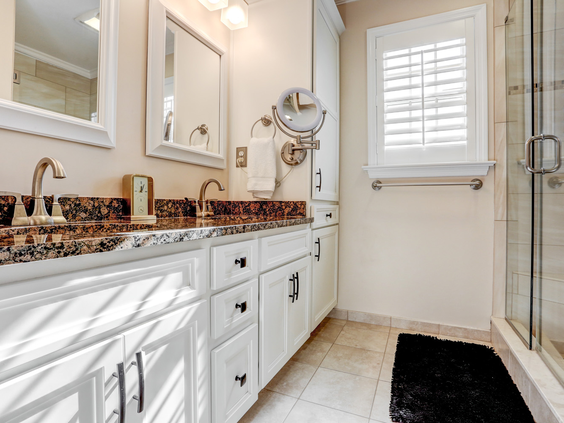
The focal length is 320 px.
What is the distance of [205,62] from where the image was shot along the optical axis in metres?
1.89

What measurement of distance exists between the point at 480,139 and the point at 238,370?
80.4 inches

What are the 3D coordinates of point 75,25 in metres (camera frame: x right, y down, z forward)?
(-0.77, -0.70, 1.19)

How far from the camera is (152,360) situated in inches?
30.2

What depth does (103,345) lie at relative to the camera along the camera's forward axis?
2.14 ft

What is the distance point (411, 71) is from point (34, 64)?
7.22ft

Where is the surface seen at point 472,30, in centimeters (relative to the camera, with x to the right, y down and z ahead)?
(126, -120, 219)

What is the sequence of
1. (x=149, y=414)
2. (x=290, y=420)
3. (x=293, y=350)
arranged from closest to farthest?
(x=149, y=414), (x=290, y=420), (x=293, y=350)

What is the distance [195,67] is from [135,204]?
929 millimetres

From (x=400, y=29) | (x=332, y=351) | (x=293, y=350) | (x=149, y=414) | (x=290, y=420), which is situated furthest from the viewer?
(x=400, y=29)

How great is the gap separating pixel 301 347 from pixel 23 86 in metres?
1.90

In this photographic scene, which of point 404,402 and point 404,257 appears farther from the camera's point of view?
point 404,257

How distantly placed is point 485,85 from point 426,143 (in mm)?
489

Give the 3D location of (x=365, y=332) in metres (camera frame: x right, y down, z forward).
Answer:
(0.59, 0.86, 2.31)

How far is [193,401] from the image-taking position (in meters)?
0.91

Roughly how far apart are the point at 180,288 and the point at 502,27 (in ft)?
8.32

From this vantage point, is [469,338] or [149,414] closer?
[149,414]

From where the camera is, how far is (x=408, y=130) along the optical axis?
2.31 m

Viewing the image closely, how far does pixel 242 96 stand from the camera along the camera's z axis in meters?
2.08

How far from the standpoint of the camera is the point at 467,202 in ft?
7.31

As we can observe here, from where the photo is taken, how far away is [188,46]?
1766mm

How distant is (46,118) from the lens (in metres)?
1.10

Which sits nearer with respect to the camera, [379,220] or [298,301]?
[298,301]
